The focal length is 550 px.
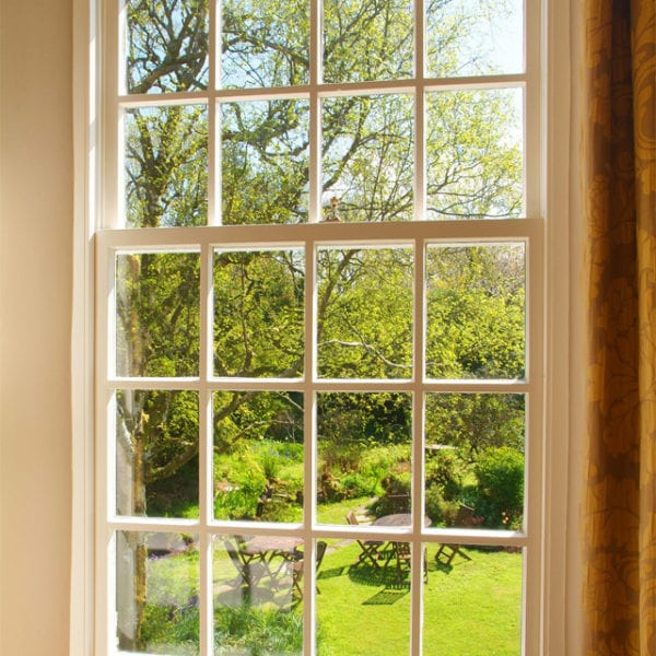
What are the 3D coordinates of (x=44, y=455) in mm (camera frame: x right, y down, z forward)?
(-665, 299, 1279)

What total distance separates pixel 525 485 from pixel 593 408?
0.98ft

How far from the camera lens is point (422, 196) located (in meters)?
1.24

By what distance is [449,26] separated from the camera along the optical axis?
1.26 meters

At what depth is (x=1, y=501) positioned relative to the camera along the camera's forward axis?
1.29 m

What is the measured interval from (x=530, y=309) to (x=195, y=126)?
2.95 feet

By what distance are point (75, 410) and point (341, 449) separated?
622mm

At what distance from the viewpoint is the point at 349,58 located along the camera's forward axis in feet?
4.20

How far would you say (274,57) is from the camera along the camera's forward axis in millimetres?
1303

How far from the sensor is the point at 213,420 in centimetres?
130

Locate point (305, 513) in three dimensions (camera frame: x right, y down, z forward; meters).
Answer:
(-0.05, 0.42, 1.25)

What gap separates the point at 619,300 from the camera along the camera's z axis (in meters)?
0.98

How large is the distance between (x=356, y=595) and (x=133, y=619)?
1.80ft

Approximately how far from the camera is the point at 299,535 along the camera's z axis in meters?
1.25

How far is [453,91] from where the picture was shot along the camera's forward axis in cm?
125

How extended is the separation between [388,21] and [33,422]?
1254 millimetres

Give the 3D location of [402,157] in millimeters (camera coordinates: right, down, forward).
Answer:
(174, -395, 1269)

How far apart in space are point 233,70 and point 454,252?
2.26 ft
